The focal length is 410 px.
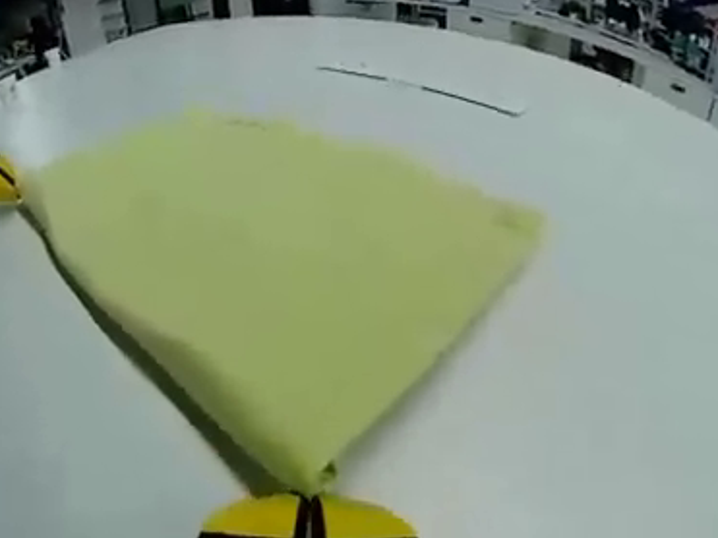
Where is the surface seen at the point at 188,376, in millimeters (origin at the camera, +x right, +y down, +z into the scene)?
(-67, 42, 148)

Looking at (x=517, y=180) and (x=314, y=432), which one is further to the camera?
(x=517, y=180)

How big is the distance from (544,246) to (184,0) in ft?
23.165

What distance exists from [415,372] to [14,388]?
18.7 cm

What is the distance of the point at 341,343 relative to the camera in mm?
156

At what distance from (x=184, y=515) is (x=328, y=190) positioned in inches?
7.90

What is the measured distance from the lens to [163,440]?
0.427 feet

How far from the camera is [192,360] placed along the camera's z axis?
0.151m

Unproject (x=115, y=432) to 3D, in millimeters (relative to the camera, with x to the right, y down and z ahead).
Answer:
(-94, 64, 130)

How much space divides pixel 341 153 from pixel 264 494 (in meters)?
0.243

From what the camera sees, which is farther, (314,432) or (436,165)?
(436,165)

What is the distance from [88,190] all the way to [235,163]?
0.404ft

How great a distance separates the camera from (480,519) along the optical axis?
0.373 feet

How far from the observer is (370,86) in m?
0.465

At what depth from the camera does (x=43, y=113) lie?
54.1cm

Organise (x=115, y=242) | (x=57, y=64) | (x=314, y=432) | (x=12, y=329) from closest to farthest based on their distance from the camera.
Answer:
(x=314, y=432), (x=12, y=329), (x=115, y=242), (x=57, y=64)

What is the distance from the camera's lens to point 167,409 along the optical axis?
0.140 meters

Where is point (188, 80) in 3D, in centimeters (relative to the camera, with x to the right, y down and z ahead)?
(-24.9, -29.7, 54.2)

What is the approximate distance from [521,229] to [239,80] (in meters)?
0.444

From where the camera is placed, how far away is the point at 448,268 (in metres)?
0.202

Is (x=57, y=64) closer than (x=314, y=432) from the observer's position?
No

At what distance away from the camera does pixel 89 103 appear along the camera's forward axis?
20.42 inches

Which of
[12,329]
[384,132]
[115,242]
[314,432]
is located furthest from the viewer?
[384,132]
